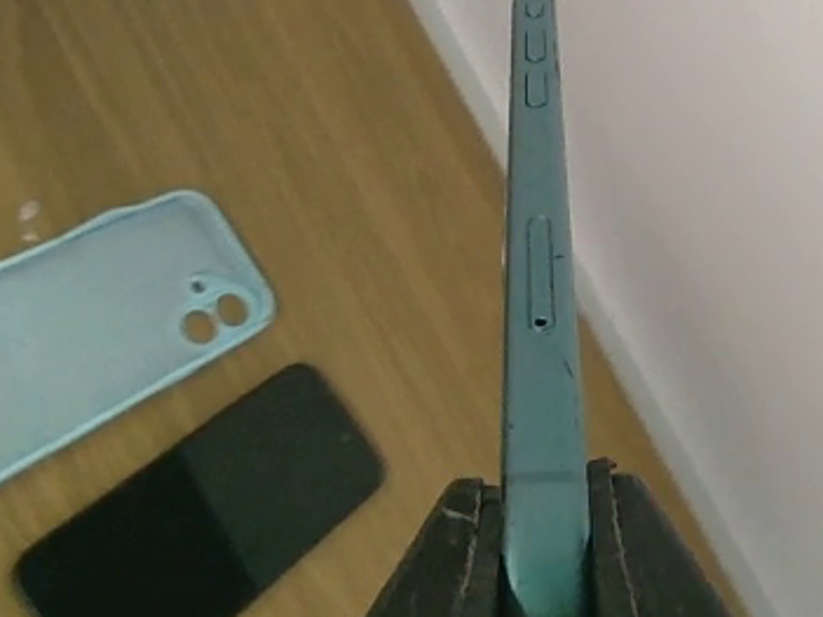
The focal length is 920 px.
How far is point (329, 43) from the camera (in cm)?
52.1
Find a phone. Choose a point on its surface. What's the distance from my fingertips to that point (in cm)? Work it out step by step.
Where the fingertips would meet: pixel (545, 525), depth ≈ 9.6 cm
Phone: pixel (165, 559), depth ≈ 36.0 cm
Ahead = object depth - fingertip depth = 36.0 - 9.6 = 26.4 cm
Right of the fingertips ≈ -14.9 cm
Down from the fingertips ≈ 10.5 cm
Distance = √(ahead² + right² + down²) = √(26.4² + (-14.9)² + 10.5²) = 32.1 cm
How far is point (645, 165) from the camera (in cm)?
53.5
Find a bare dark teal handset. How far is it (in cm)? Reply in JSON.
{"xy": [545, 486], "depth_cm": 8.5}
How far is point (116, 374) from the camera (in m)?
0.38
